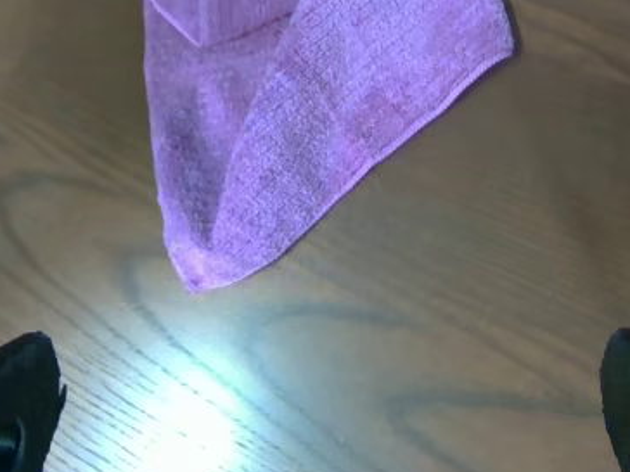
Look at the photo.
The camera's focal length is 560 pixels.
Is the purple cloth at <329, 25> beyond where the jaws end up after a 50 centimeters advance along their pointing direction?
No
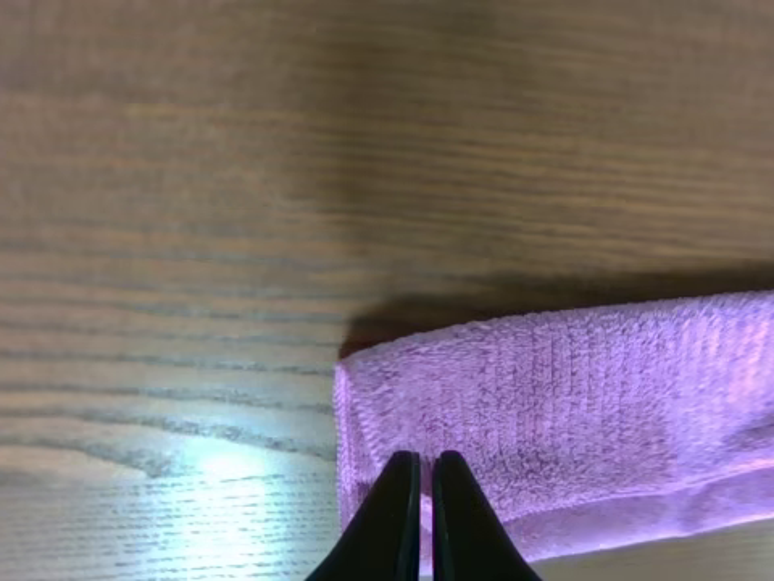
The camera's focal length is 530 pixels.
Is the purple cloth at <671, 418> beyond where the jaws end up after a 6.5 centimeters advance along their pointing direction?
Yes
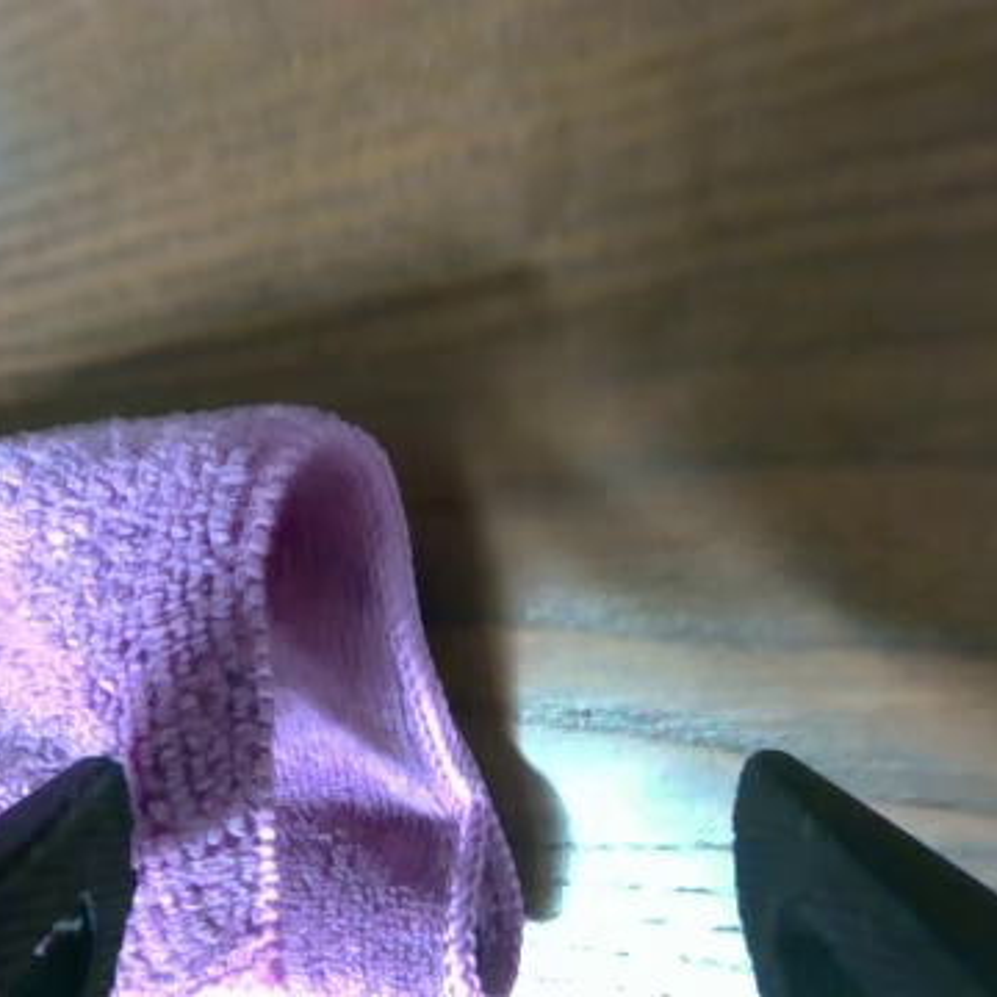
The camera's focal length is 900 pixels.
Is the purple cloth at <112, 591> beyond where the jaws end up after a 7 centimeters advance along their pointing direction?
No
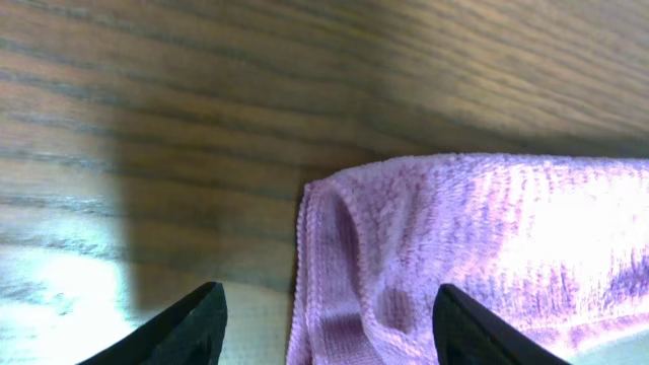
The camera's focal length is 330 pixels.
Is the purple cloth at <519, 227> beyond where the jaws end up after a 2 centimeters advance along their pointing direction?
Yes
